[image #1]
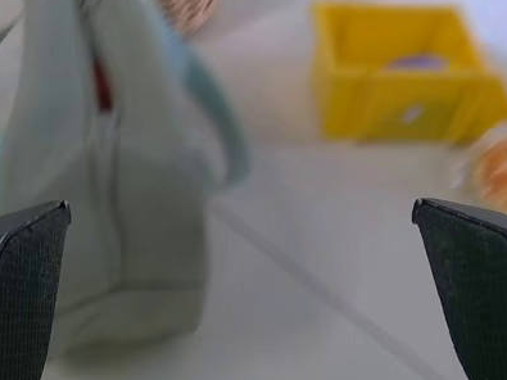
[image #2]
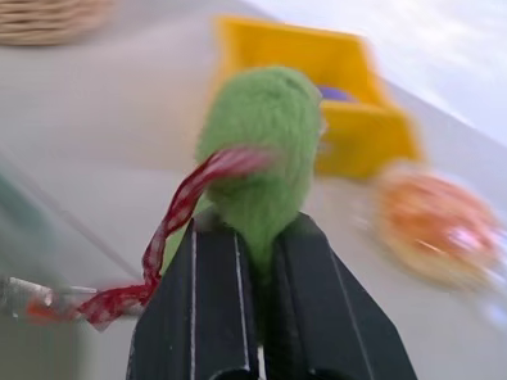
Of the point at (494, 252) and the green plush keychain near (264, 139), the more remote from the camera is the point at (494, 252).
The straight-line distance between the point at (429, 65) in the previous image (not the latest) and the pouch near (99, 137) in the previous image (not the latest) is 13 in.
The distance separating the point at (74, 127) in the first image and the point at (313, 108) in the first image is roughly 11 in.
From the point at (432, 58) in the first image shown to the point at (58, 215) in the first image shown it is 18 in.
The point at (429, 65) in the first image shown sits 18 in from the camera.
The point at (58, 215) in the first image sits 4 in from the camera.
